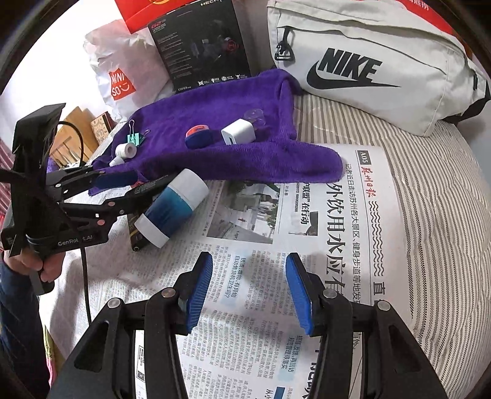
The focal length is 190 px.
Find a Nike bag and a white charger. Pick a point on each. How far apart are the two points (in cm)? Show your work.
Nike bag: at (343, 60), depth ≈ 17.7 cm
White charger: at (239, 132), depth ≈ 19.7 cm
Offset in the image plane ≈ 18.8 cm
Depth offset = 19.7 − 17.7 = 2.0 cm
Straight-line distance = √(offset in the image plane² + depth offset²) = √(18.8² + 2.0²) = 18.9 cm
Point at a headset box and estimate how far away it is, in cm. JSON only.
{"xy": [202, 57], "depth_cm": 31.6}
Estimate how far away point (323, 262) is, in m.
0.131
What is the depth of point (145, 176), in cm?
21.6
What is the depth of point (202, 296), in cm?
8.9
